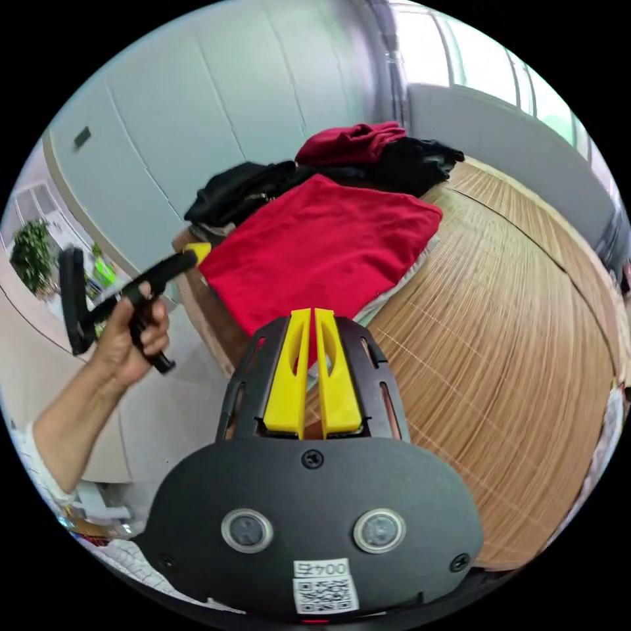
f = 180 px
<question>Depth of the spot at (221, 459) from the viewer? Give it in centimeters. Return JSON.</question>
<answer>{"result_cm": 4.2}</answer>
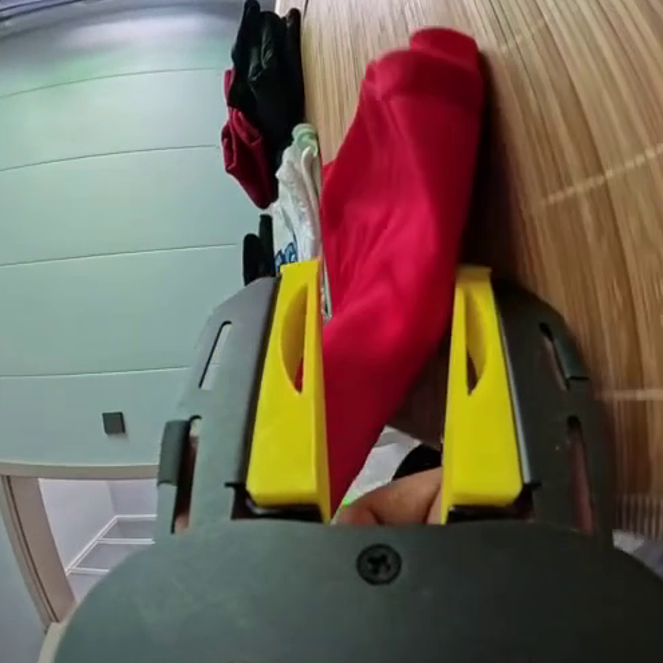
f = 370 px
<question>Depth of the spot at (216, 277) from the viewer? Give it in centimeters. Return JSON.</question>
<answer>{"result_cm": 178.4}</answer>
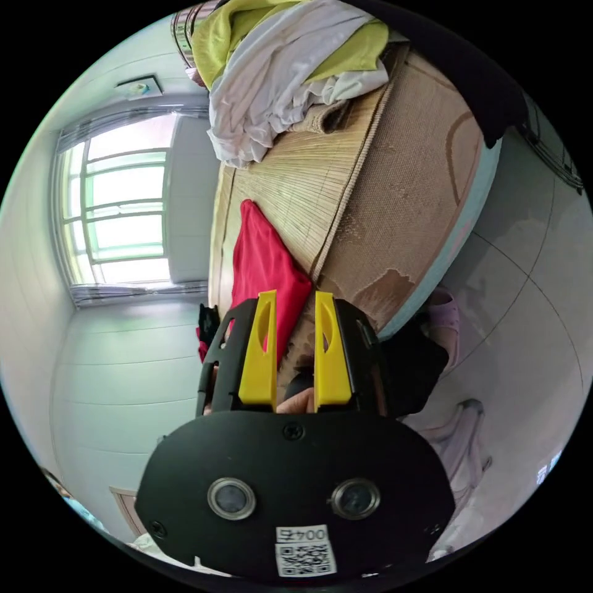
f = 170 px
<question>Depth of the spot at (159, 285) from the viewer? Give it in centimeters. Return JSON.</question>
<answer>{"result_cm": 230.4}</answer>
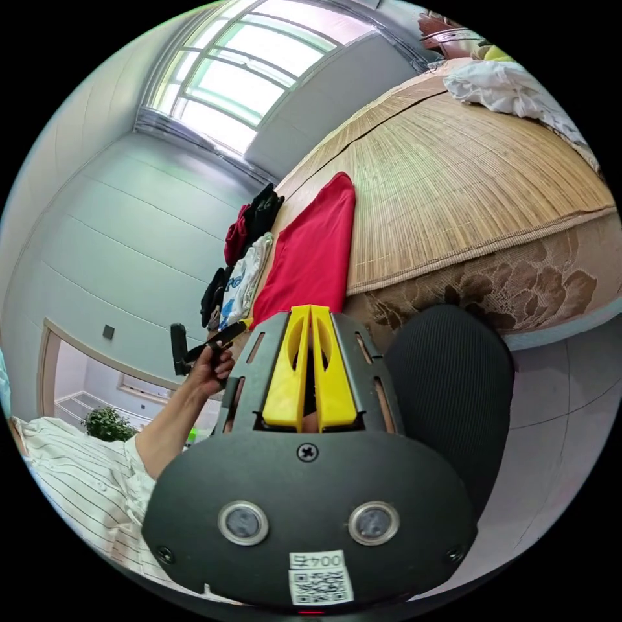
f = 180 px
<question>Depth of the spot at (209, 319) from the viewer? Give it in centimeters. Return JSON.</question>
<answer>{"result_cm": 90.7}</answer>
